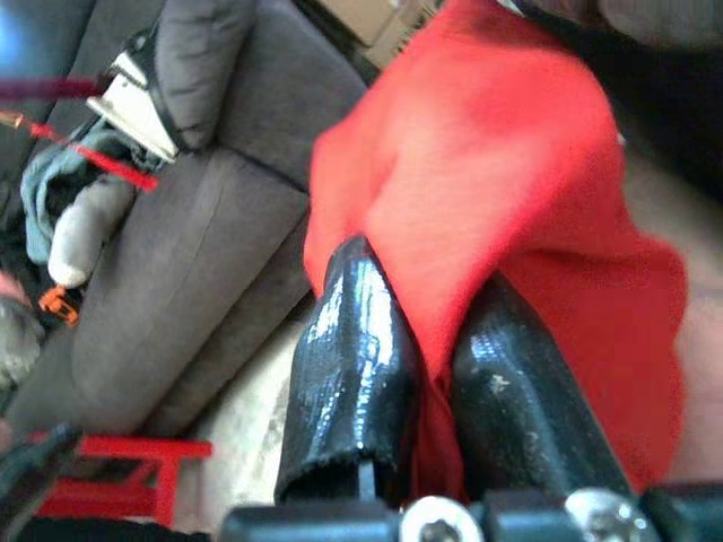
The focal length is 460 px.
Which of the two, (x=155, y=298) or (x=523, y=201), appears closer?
(x=523, y=201)

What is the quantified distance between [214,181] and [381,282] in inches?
31.09

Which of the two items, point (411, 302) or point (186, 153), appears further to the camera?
point (186, 153)

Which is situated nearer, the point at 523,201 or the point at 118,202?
the point at 523,201

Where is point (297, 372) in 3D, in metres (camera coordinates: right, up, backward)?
(-0.007, -0.014, -0.058)

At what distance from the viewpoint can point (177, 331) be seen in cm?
94.9

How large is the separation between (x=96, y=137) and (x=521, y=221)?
3.548ft

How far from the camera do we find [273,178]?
81.7 cm

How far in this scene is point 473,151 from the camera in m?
0.074

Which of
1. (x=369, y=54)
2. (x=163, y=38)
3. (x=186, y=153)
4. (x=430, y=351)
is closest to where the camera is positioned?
(x=430, y=351)

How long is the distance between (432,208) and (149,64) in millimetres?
832

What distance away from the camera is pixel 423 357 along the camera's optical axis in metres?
0.059

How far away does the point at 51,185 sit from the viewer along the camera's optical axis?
3.246 ft

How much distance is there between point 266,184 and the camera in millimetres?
812

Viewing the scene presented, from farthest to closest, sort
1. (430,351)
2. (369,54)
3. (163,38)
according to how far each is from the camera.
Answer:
(369,54), (163,38), (430,351)

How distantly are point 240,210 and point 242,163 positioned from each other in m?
0.084

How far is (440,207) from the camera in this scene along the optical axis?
0.066 m

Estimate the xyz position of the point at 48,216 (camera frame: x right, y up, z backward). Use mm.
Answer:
(-687, 102, -1015)

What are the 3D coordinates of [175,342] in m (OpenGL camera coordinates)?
(-0.385, -0.173, -0.970)

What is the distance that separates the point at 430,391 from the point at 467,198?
28 millimetres

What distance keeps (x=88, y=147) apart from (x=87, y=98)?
0.173m

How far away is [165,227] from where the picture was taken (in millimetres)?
851

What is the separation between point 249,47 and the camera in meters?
0.678
